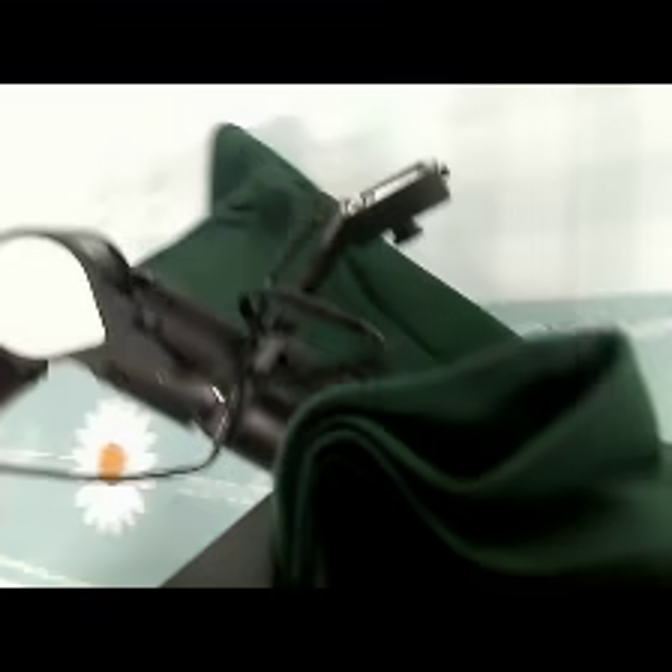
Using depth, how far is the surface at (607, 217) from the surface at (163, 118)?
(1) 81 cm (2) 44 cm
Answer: 2
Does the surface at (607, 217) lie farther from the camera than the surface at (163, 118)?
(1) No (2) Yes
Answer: 1
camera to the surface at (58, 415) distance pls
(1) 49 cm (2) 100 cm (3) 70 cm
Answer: 3
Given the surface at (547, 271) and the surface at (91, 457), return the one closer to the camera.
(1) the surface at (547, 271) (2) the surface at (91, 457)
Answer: 1
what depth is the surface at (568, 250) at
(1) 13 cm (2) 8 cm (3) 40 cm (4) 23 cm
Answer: 3
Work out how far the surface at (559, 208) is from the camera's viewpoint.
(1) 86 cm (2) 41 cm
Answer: 2
